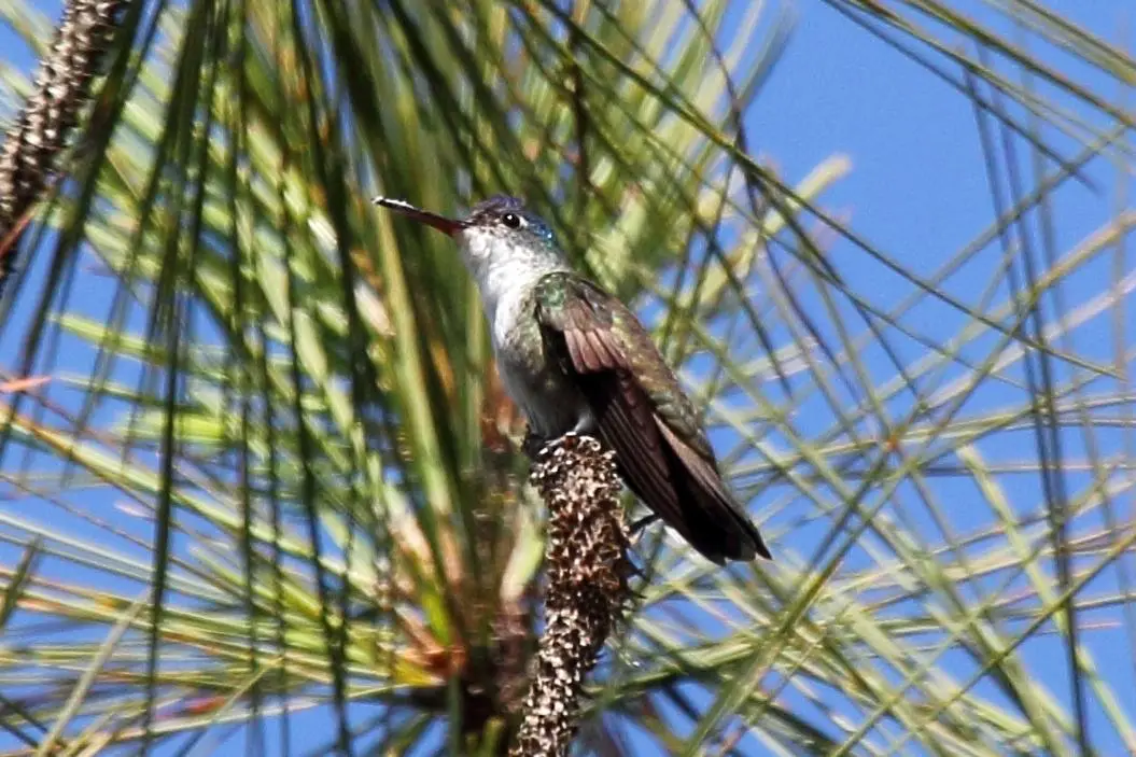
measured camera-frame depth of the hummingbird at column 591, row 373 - 23.3 inches
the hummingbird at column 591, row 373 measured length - 3.8 inches
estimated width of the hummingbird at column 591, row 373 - 1.1 inches
